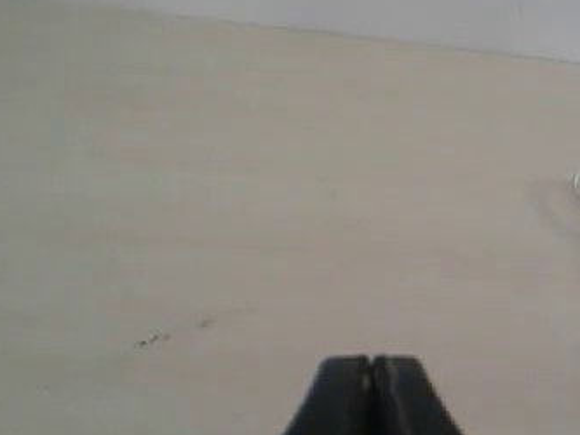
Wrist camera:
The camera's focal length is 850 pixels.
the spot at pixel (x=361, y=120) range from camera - 56 centimetres
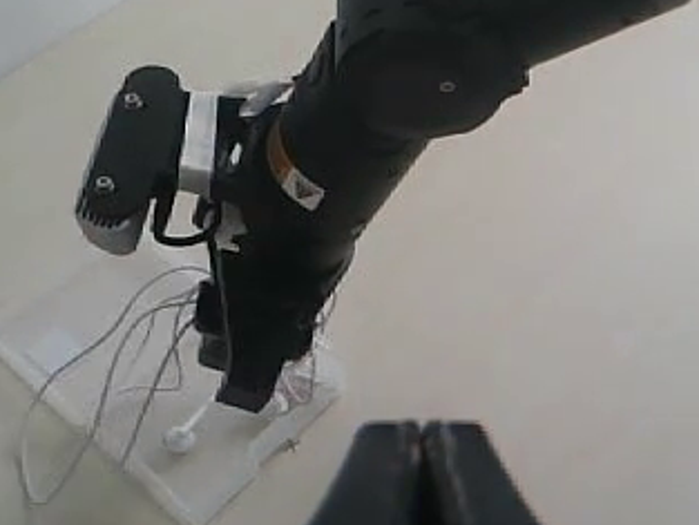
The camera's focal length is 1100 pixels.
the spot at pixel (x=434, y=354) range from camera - 61 centimetres
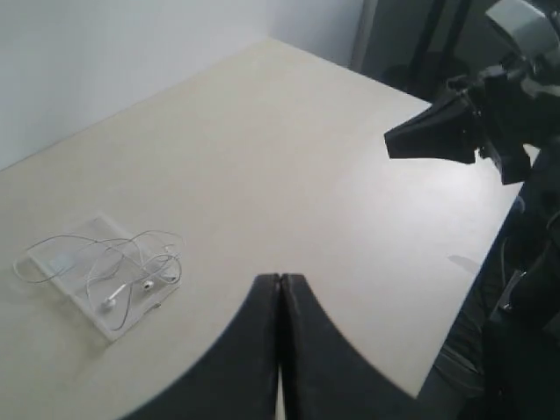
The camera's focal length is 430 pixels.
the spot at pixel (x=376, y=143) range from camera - 85 centimetres
